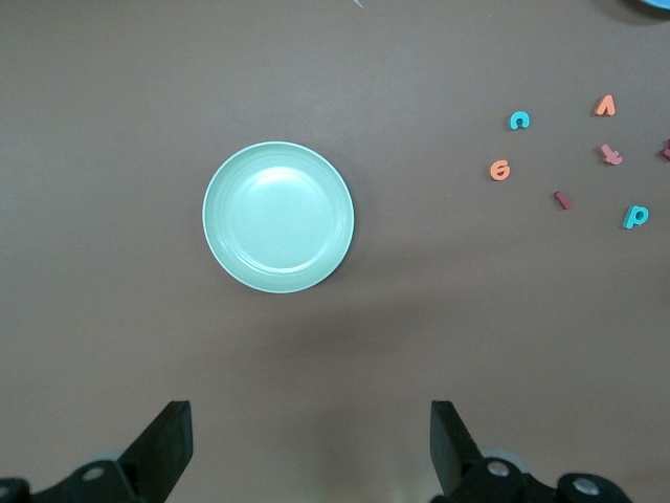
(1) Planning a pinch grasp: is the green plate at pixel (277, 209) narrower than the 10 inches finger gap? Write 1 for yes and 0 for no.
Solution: 1
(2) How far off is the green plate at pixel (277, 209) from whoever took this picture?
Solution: About 21.4 inches from the camera.
